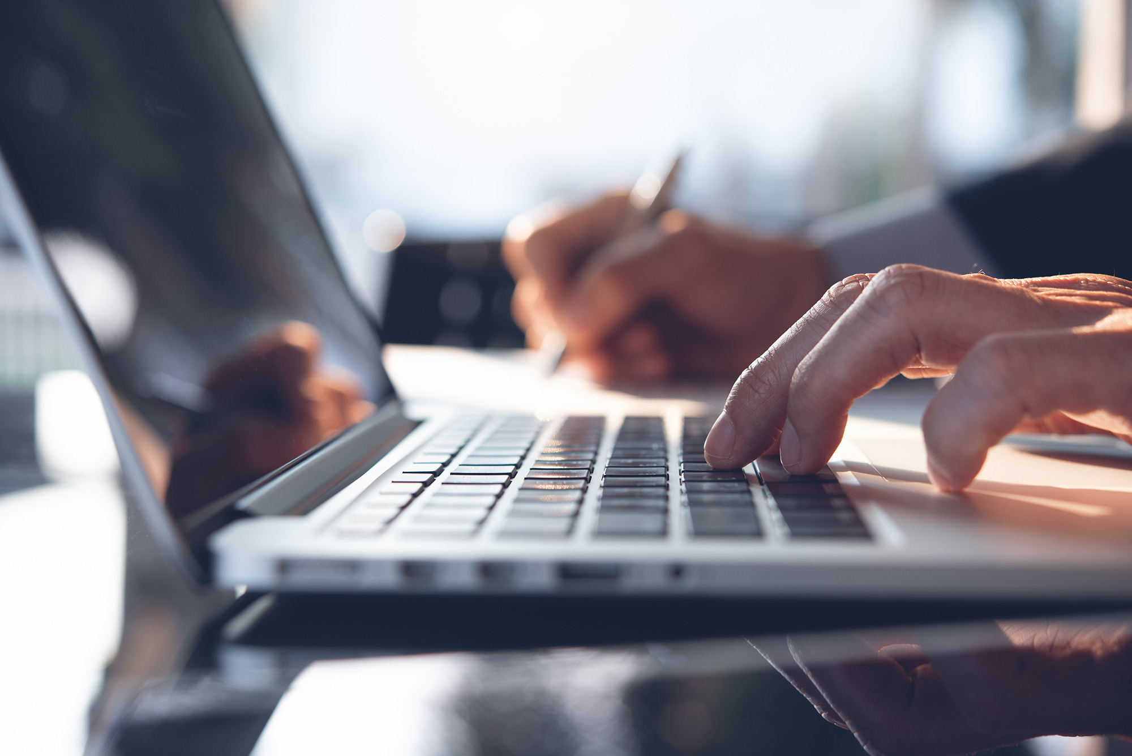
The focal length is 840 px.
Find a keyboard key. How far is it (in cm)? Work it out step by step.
Location: (782, 475)
Edges: (755, 466), (835, 479)
Span in the image = sqrt((835 - 755)**2 + (479 - 466)**2) = 81 px
Physical span ~ 1.5 cm
Distance from the camera = focal length * physical span / span in the image = 840 * 1.5 / 81 = 15.6 cm
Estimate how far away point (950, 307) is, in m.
0.146
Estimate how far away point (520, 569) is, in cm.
11.1
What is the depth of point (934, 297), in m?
0.146
